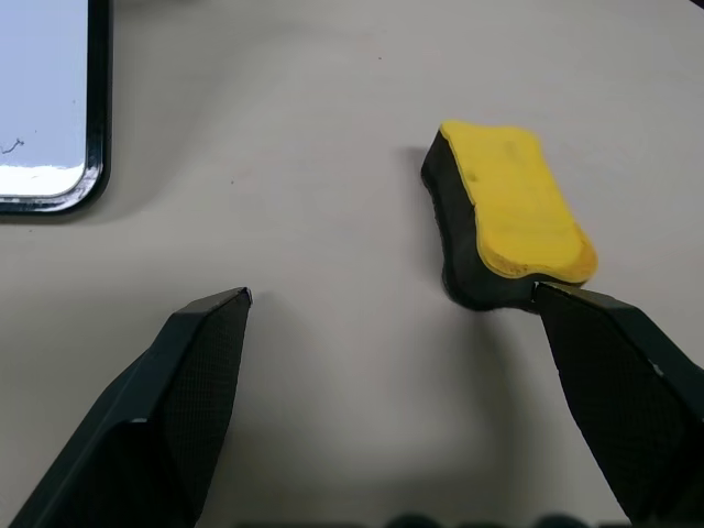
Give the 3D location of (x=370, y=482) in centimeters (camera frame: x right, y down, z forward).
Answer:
(0.5, 4.5, 8.9)

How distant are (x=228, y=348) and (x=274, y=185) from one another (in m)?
0.057

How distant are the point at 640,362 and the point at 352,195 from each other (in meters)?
0.085

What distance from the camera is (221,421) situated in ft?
0.264

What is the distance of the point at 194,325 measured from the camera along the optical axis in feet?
0.238

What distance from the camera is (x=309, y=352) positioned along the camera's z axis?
4.00 inches

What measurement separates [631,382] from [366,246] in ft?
0.233

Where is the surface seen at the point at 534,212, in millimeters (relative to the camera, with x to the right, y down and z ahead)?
(48, -13, 111)

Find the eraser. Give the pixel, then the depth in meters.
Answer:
(512, 215), 0.109 meters

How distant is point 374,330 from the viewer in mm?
109

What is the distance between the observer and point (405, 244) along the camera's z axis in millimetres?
125

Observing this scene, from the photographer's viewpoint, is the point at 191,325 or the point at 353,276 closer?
the point at 191,325

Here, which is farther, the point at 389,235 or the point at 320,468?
the point at 389,235

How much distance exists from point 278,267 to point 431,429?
54 mm

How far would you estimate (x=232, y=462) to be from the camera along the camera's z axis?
0.281 feet

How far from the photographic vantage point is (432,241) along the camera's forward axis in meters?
0.128

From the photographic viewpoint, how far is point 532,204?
0.113 metres
